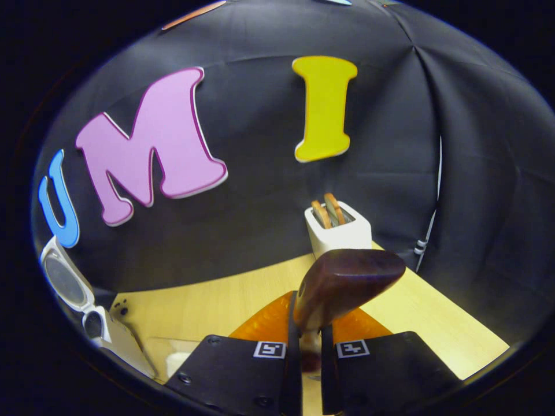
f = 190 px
**Which is nearer in depth, the spot at 388,170 or the spot at 424,288?**
the spot at 424,288

**Give an estimate of the distance between the spot at 381,171 and the spot at 388,170. Use centimeters.**
about 2.2 cm

**Please determine how far apart the spot at 424,288 and the spot at 420,279 are. Use centimeters.**
about 3.0 cm

**At what distance from the camera does the spot at 420,279 appear (centimeters)?**
about 30.9 cm

**how far between the spot at 240,218 and the spot at 286,153
Use centimeters.**
about 20.9 cm

